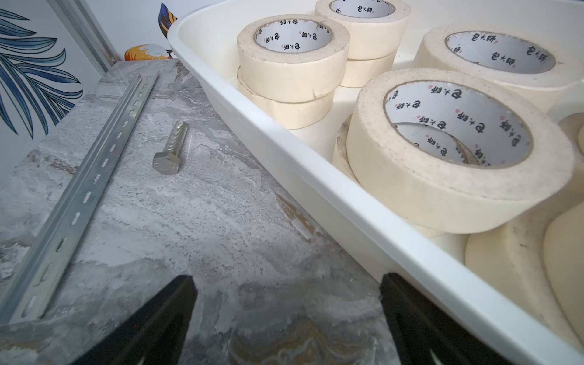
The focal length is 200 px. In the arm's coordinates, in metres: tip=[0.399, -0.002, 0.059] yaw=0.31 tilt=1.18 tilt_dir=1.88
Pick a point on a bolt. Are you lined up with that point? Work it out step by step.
Bolt: pixel (167, 161)
Spot straight below the gripper: (288, 307)
Gap right in the picture ≈ -0.113 m
Gap up in the picture ≈ 0.107 m
Picture right, in the arm's axes = (cos(yaw), sin(yaw)) = (cos(0.31), sin(0.31)) = (0.952, 0.305)
Picture up, in the arm's axes = (-sin(yaw), cos(yaw)) = (-0.305, 0.952)
Move = gap right * picture right + gap up * picture up = -0.113 * (0.952, 0.305) + 0.107 * (-0.305, 0.952) = (-0.140, 0.067) m
New position = tip + move = (0.399, -0.002) + (-0.140, 0.067) = (0.259, 0.065) m
Length of the move = sqrt((-0.140)^2 + 0.067^2) = 0.155 m
Lined up (within 0.02 m)? 0.155 >= 0.02, so no
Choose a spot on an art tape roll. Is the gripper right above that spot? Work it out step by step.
Art tape roll: pixel (272, 57)
Spot straight below the gripper: (288, 307)
Gap right in the picture ≈ -0.012 m
Gap up in the picture ≈ 0.158 m
Picture right, in the arm's axes = (cos(yaw), sin(yaw)) = (cos(0.31), sin(0.31)) = (0.952, 0.305)
Picture up, in the arm's axes = (-sin(yaw), cos(yaw)) = (-0.305, 0.952)
Move = gap right * picture right + gap up * picture up = -0.012 * (0.952, 0.305) + 0.158 * (-0.305, 0.952) = (-0.060, 0.147) m
New position = tip + move = (0.399, -0.002) + (-0.060, 0.147) = (0.339, 0.145) m
Length of the move = sqrt((-0.060)^2 + 0.147^2) = 0.159 m
Lined up (within 0.02 m)? 0.159 >= 0.02, so no
